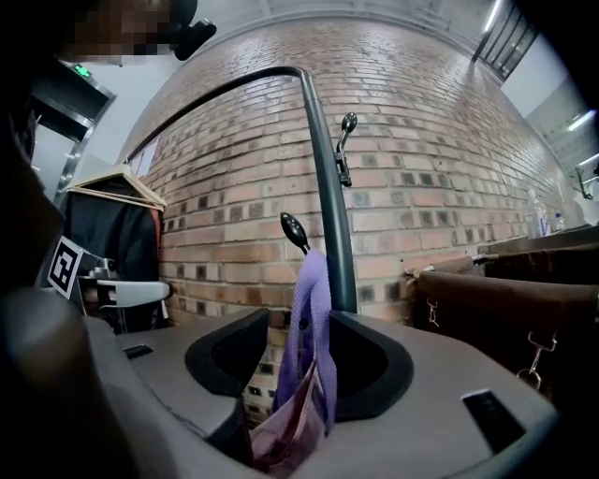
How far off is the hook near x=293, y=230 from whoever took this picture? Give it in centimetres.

About 14.0 centimetres.

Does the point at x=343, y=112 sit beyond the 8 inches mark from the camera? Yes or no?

Yes.

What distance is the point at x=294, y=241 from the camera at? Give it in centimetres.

About 14.2 centimetres.

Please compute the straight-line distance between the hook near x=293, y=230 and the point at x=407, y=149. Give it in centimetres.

About 51.3 centimetres.

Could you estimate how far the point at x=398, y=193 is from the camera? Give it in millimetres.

About 348 millimetres.

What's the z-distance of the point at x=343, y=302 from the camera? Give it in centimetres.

About 12.1 centimetres.

